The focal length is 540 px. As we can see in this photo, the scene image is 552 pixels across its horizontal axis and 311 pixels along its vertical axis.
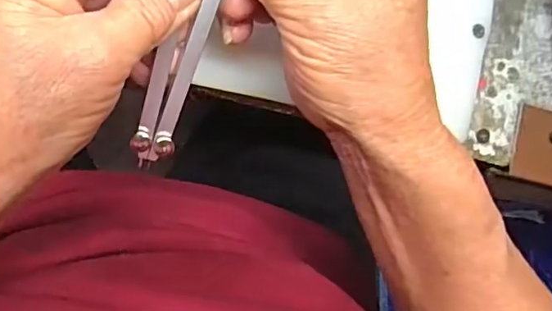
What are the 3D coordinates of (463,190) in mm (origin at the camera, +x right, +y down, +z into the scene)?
(65, 12, 214)

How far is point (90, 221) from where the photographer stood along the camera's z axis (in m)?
0.300

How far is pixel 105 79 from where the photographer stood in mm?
158

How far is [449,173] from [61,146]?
0.136 metres

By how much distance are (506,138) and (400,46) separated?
0.492 feet

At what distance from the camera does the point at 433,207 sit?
0.214 m

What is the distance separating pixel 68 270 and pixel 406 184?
0.481 feet

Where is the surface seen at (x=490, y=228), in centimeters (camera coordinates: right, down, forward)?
(7.8, 2.6, 22.6)

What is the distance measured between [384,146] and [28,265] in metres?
0.162

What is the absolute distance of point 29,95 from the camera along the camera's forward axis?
0.482 feet

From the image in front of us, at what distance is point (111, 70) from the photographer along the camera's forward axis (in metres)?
0.158

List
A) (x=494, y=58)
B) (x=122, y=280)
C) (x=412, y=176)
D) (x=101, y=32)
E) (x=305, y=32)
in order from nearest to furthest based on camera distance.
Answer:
(x=101, y=32), (x=305, y=32), (x=412, y=176), (x=122, y=280), (x=494, y=58)

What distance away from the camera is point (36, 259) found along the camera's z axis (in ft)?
0.801

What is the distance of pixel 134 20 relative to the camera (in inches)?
6.57

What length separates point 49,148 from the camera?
0.155 m

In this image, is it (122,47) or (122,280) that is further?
(122,280)

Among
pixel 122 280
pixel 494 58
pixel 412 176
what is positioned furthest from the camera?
pixel 494 58

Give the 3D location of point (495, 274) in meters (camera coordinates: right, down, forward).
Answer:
(0.081, 0.044, 0.232)

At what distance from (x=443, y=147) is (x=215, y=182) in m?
0.263

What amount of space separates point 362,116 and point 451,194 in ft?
0.156

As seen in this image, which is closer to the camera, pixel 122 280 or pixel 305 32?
pixel 305 32

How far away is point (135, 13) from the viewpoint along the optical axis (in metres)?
0.168

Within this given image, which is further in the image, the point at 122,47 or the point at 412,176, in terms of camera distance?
the point at 412,176
